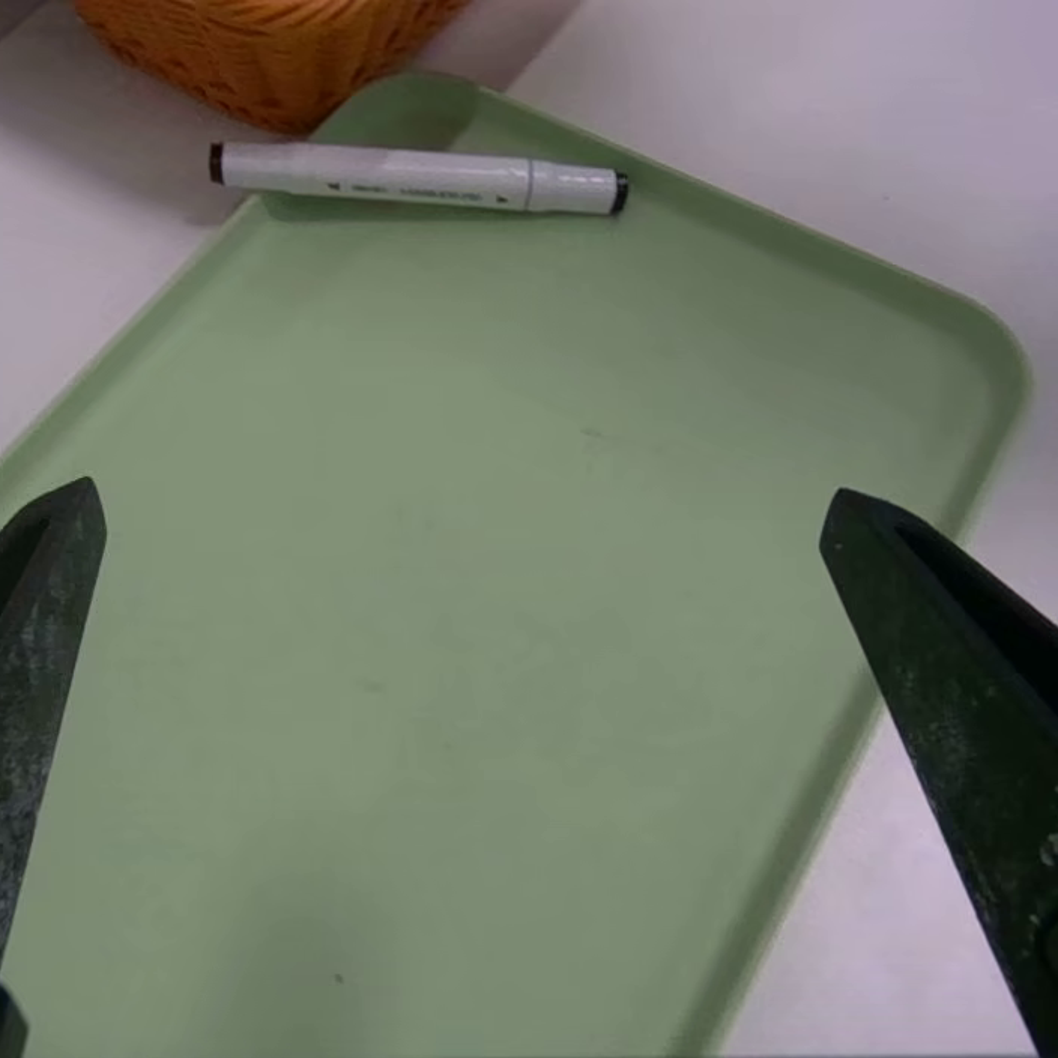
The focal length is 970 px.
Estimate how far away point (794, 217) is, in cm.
35.7
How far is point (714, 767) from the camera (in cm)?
27.1
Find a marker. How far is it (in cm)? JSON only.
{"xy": [418, 178], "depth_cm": 34.6}
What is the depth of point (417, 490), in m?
0.31
